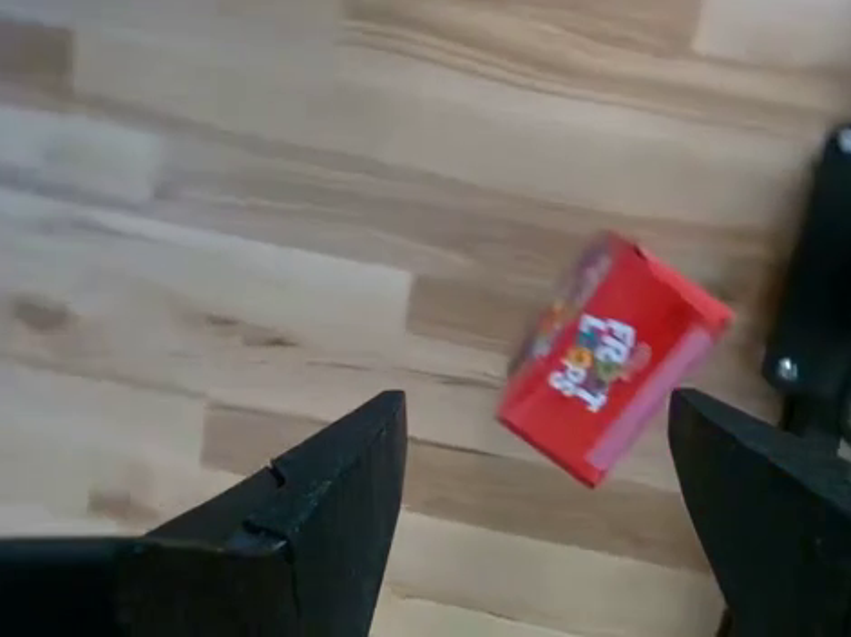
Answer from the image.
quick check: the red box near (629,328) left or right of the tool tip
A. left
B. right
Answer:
B
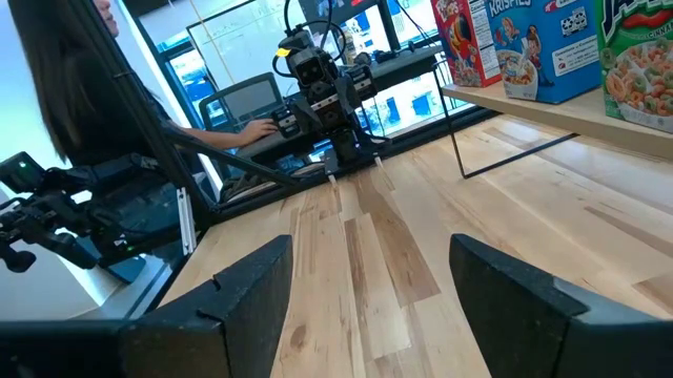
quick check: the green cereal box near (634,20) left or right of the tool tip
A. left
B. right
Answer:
B
